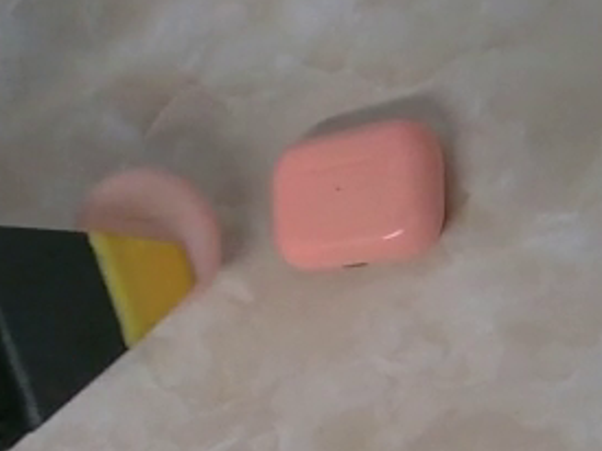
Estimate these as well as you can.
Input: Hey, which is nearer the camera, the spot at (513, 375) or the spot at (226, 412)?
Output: the spot at (513, 375)
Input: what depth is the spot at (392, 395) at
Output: 27.1 centimetres
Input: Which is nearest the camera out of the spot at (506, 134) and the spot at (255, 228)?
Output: the spot at (506, 134)
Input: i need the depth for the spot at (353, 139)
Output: 27.6 centimetres
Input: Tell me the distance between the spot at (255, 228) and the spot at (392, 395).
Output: 8.3 centimetres
